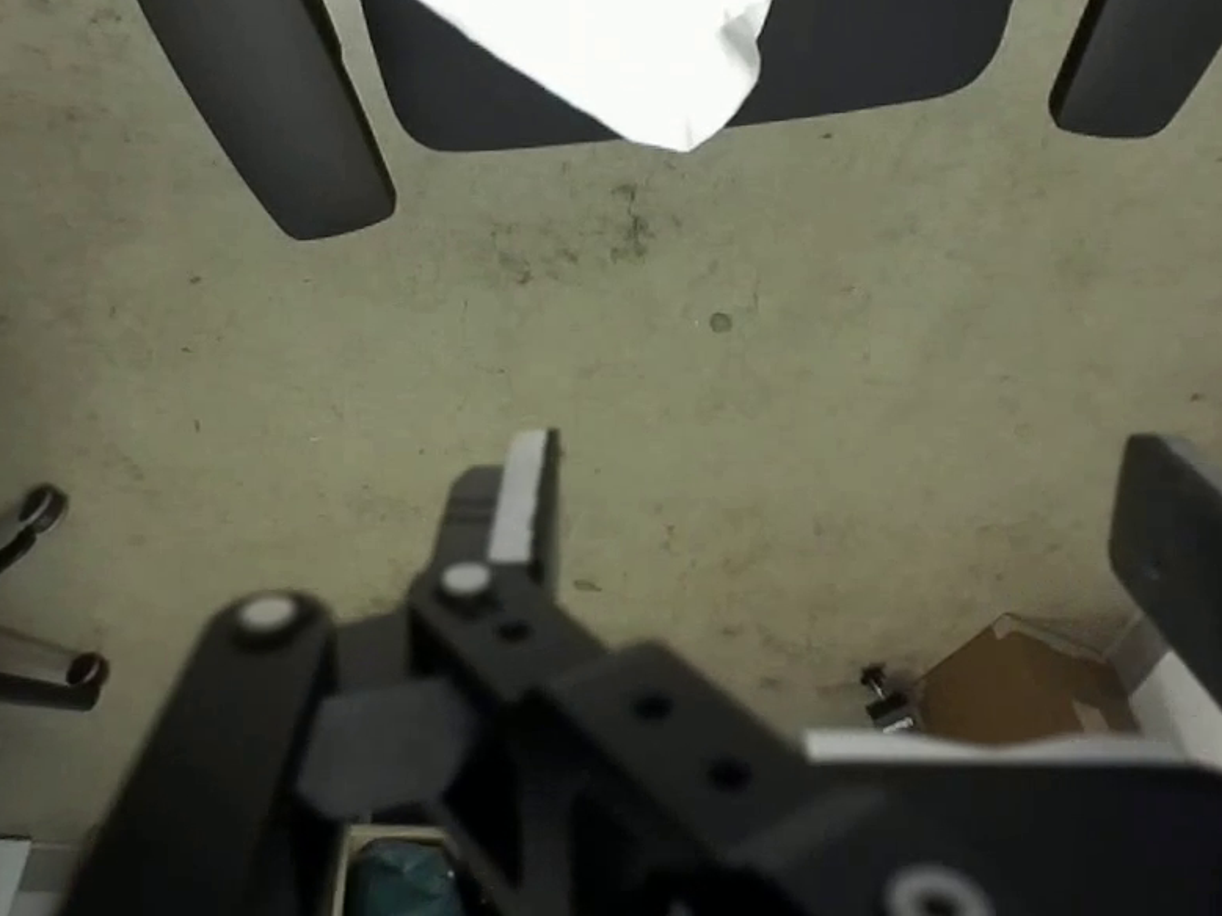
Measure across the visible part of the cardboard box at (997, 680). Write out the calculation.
Physical size ~ 40.7 cm
Endpoints: (918, 688), (1113, 669)
Size in pixels = sqrt((1113 - 918)**2 + (688 - 669)**2) = 196 px
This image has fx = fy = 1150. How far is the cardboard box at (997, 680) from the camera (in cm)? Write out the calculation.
Distance = focal length * physical size / size in pixels = 1150 * 40.7 / 196 = 238.8 cm
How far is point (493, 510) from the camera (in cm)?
13.9
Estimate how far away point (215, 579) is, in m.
2.096
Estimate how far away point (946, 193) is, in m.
1.625
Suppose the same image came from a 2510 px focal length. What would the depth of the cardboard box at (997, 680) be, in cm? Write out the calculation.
Distance = focal length * physical size / size in pixels = 2510 * 40.7 / 196 = 521.2 cm
